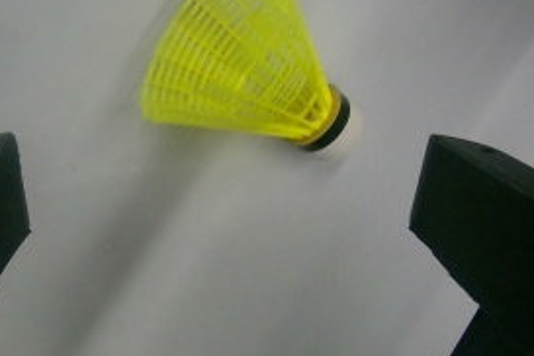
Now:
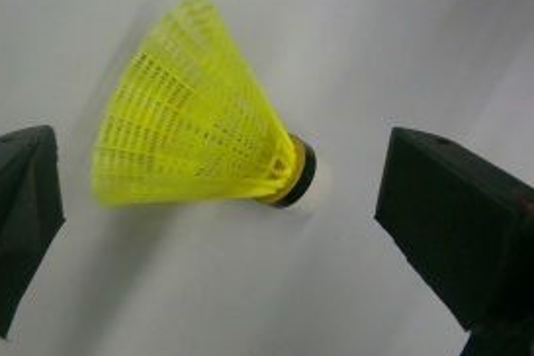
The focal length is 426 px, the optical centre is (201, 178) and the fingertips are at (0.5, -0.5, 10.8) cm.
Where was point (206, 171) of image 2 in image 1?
[245, 113]
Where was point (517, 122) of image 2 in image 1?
out of view
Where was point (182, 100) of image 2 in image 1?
[227, 46]
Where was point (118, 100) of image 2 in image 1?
[167, 42]
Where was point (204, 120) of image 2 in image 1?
[246, 66]
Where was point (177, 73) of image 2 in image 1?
[223, 19]
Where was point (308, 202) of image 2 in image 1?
[338, 147]
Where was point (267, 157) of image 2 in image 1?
[301, 105]
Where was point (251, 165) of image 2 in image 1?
[286, 111]
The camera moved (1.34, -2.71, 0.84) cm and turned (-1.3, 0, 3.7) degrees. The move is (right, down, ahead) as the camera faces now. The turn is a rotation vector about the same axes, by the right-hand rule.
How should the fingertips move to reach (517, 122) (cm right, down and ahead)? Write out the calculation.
Same point in image 1: out of view, so can't triangulate
Depth ≈ 19.3 cm
Right of the camera ≈ 14.5 cm
Down from the camera ≈ -2.6 cm
From the fingertips = (right, down, depth) - fingertips = (14.5, -2.6, 19.3) - (0.5, -0.5, 10.8) = (14.0, -2.1, 8.5) cm
Would closing now pinch that exact spot? no
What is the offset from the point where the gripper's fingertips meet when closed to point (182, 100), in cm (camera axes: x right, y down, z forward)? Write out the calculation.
Same point in image 1: (227, 46)
Lens distortion: small
Corrected for the turn = (227, 46) rotated by (1.3, 0, -3.7) degrees = (218, 34)
Parallax in y = 34 - 100 = -66 px
Pixels from centre = 34 - 178 = -144 px
Depth = (focal length × move down - pixels from centre × move ahead) / parallax = (426 × (-2.71) - (-144) × 0.84) / (-66) = (-1154.46 - (-120.96)) / (-66) = -1033.5 / (-66) = 15.7 cm
Right of the camera = (x - centre x) × depth / focal length = (182 - 201) × 15.7 / 426 = -0.7 cm
Down from the camera = (y - centre y) × depth / focal length = (100 - 178) × 15.7 / 426 = -2.9 cm
From the fingertips = (right, down, depth) - fingertips = (-0.7, -2.9, 15.7) - (0.5, -0.5, 10.8) = (-1.2, -2.4, 4.9) cm
Would closing now pinch that exact spot? no
